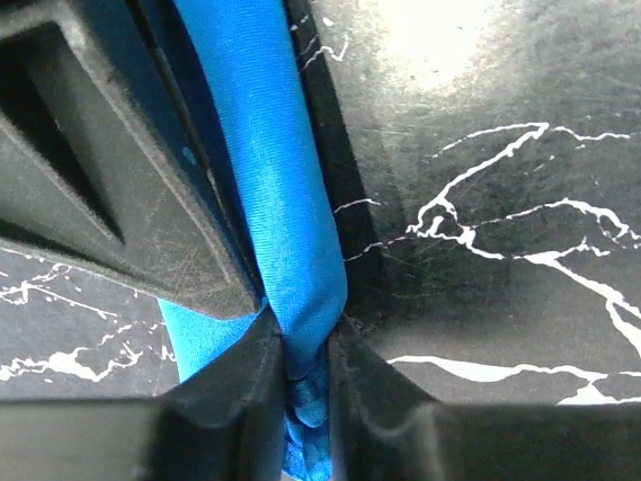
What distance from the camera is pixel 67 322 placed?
203 millimetres

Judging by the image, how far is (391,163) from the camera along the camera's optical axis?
0.414 ft

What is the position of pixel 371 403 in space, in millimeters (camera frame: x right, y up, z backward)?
(8, -25, -75)

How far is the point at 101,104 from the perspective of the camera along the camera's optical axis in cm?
9.1

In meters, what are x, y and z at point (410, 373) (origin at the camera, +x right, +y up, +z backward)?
(0.028, -0.041, -0.148)

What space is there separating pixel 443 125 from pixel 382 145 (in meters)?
0.016

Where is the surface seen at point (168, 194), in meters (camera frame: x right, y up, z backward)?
(-0.032, 0.010, -0.103)

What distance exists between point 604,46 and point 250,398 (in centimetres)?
9.8

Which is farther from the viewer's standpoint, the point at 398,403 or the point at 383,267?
the point at 383,267

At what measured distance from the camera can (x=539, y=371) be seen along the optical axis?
0.435 feet

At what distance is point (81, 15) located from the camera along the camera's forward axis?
0.233ft

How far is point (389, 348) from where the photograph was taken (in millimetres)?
148

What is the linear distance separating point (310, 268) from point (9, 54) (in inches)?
2.88

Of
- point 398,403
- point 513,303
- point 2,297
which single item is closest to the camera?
point 398,403

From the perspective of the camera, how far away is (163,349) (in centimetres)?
18.6

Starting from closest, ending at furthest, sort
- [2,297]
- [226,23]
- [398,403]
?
[398,403] < [226,23] < [2,297]

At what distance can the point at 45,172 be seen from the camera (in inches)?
3.67

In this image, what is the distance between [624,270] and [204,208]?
3.87 inches

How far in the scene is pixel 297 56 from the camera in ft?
0.408

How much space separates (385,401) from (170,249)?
0.200 ft

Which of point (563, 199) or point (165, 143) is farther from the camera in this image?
point (563, 199)

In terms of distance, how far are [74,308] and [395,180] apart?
145 mm
